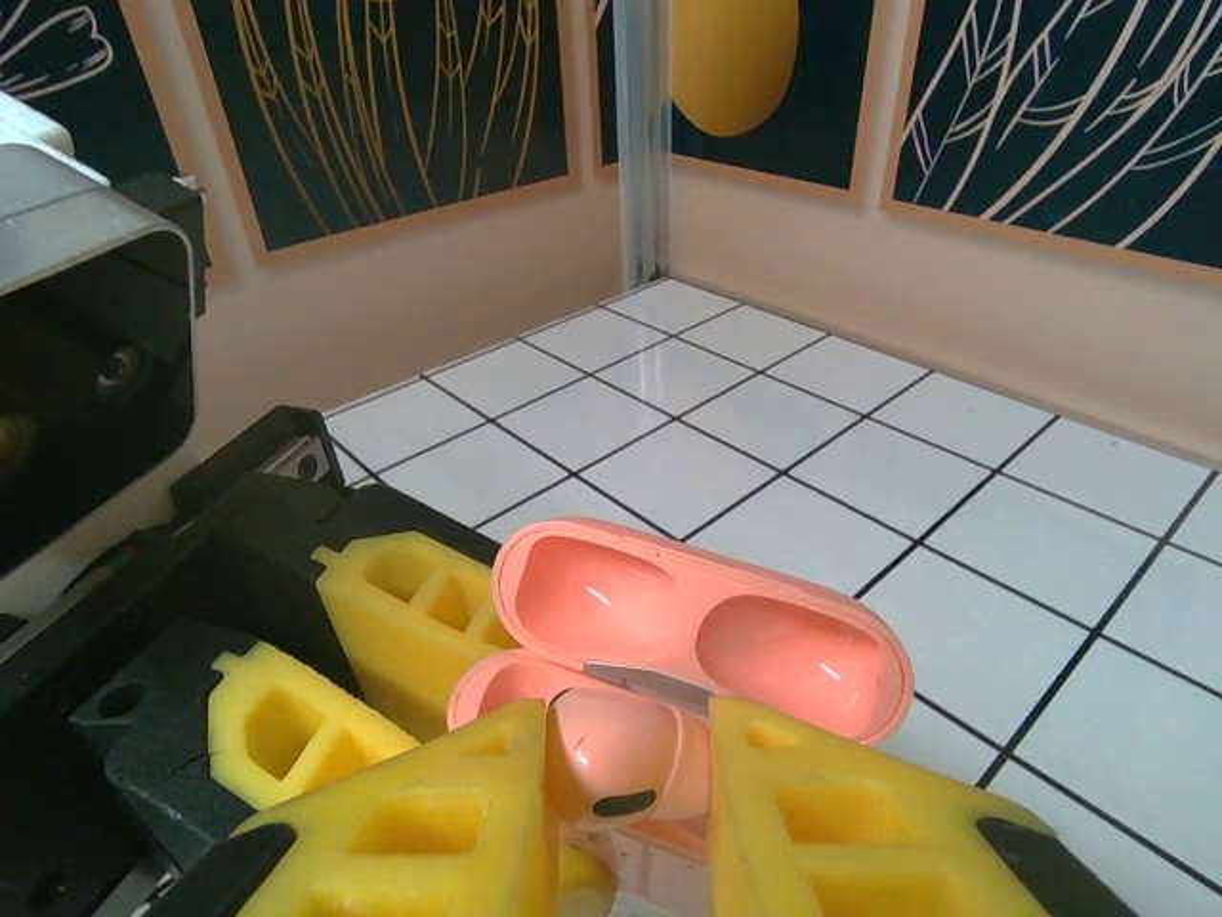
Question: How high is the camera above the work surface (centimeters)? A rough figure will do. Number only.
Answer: 30

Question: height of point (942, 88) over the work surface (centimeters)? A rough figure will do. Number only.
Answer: 20

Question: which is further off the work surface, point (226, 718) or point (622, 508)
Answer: point (226, 718)

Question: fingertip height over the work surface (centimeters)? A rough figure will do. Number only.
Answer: 22

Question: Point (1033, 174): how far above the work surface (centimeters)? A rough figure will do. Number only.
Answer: 15

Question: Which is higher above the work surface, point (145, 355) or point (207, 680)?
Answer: point (145, 355)

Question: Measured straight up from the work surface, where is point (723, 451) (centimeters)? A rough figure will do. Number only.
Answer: 0

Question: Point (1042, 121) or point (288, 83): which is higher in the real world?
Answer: point (288, 83)

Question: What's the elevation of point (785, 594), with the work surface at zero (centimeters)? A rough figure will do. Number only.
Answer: 23

